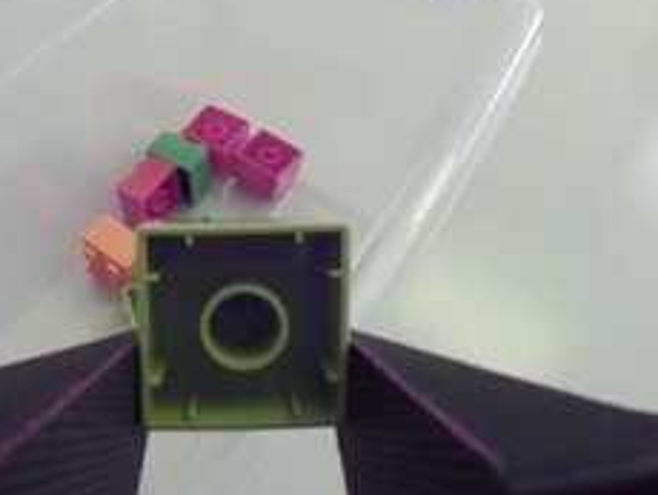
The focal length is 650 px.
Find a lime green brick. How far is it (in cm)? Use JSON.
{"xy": [244, 313], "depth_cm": 10.1}
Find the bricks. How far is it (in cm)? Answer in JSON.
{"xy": [193, 175], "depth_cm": 36.7}
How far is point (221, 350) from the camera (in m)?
0.100
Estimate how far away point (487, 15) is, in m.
0.278
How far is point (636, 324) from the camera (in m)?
0.357
